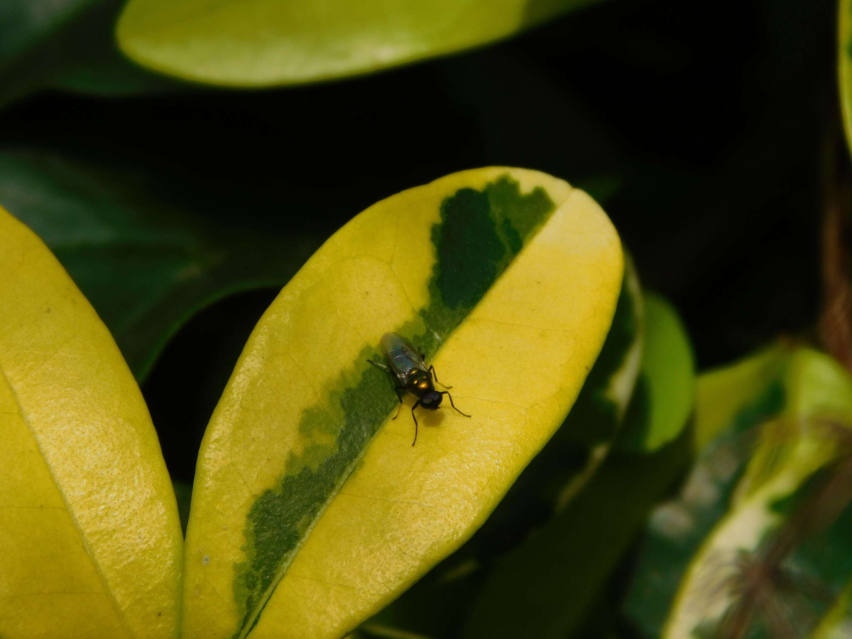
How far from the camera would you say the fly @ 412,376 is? The fly @ 412,376 appears at a camera distance of 2.7 inches.
